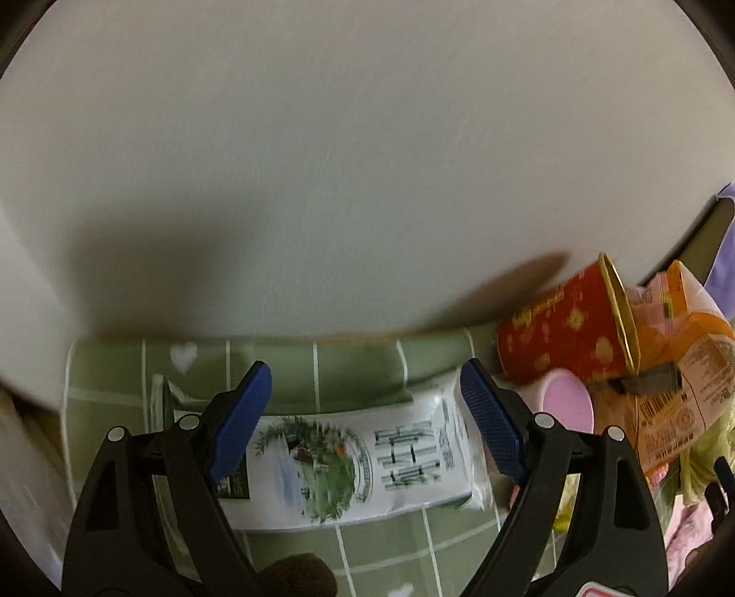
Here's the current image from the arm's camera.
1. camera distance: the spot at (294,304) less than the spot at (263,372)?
No
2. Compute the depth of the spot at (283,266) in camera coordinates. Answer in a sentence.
The camera is separated from the spot at (283,266) by 10.2 cm.
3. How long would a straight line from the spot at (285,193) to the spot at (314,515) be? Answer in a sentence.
The Euclidean distance from the spot at (285,193) to the spot at (314,515) measures 13.5 cm.
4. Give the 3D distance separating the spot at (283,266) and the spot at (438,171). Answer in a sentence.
distance from the spot at (283,266) to the spot at (438,171) is roughly 6.4 cm
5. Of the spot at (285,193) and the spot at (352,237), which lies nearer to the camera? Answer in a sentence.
Of the spot at (352,237) and the spot at (285,193), the one nearer the lens is the spot at (285,193).
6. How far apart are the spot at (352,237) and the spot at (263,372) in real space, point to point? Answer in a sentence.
The distance from the spot at (352,237) to the spot at (263,372) is 6.1 cm.
